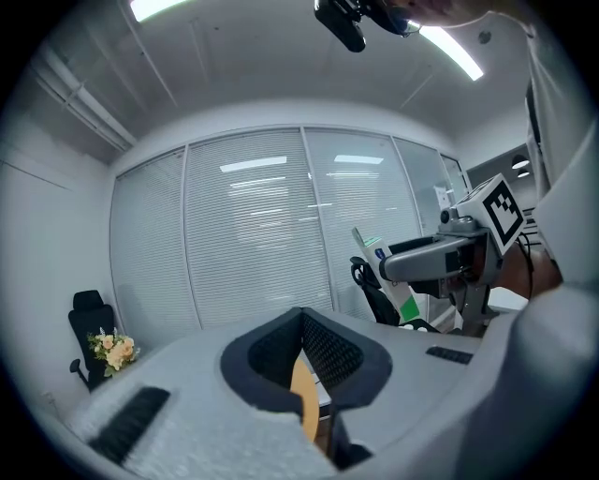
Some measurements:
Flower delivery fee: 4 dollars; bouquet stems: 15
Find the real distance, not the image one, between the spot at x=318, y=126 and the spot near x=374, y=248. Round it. 154 centimeters
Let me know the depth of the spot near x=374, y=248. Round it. 15 centimeters
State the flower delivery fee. The flower delivery fee is 4 dollars.
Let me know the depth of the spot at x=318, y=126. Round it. 118 centimeters
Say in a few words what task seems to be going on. Gripping something at a table
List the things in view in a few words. Gripper, table, flowers, office chairs, square marker, glass partitions, ceiling lights
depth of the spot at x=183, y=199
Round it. 97 centimeters
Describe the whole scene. A fisheye view shows a pale table in an office, with a dark gripper in the foreground near a flat tan object. Behind it are glass partitions with blinds, black office chairs and a bunch of peach and yellow flowers. On the right is a grey mechanical device with a black-and-white square marker.
